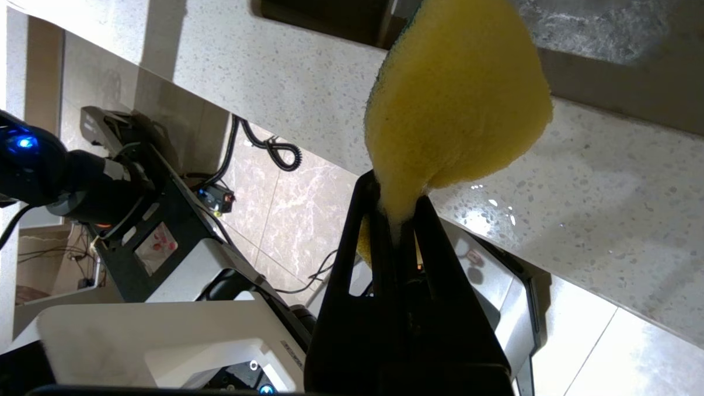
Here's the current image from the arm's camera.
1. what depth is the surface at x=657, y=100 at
The range from the camera to the surface at x=657, y=100 is 14.3 inches.
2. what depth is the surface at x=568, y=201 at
The range from the camera to the surface at x=568, y=201 is 9.2 inches.
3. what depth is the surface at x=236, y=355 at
The range from the camera to the surface at x=236, y=355 is 14.2 inches.
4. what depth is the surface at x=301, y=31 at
The range from the camera to the surface at x=301, y=31 is 14.3 inches.
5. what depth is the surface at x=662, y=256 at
The range from the camera to the surface at x=662, y=256 is 8.2 inches.
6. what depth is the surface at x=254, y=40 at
The range from the camera to the surface at x=254, y=40 is 15.8 inches.
